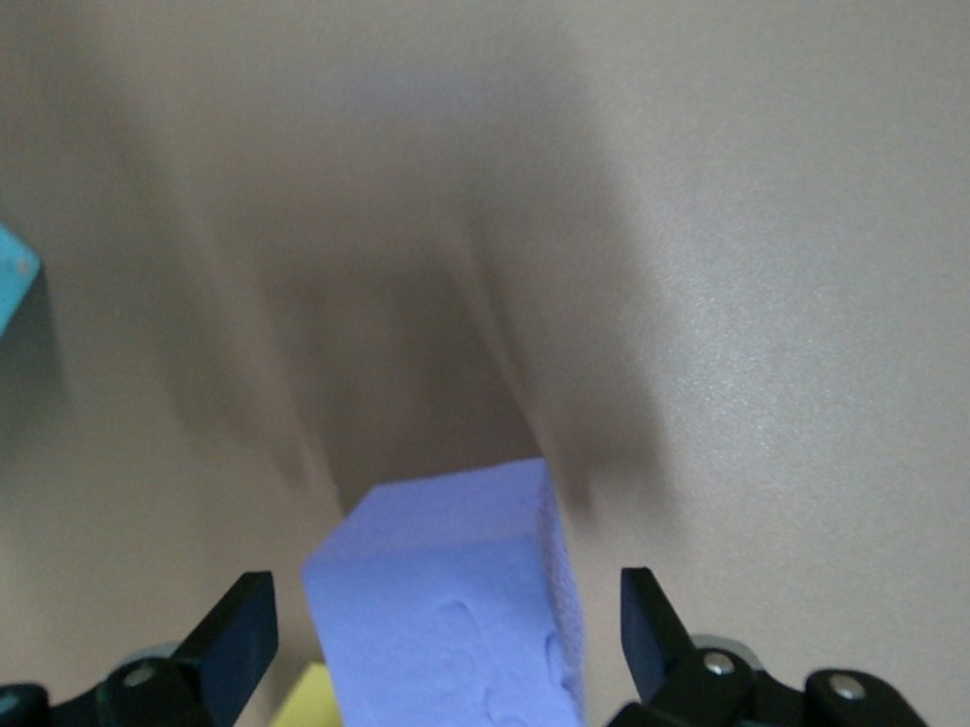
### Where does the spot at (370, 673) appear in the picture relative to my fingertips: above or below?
Below.

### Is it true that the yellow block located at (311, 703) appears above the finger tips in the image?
No.

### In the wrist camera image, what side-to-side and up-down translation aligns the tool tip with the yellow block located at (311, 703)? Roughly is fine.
Left: 5 centimeters / down: 5 centimeters.

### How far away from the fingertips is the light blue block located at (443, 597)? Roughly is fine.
3 centimeters.

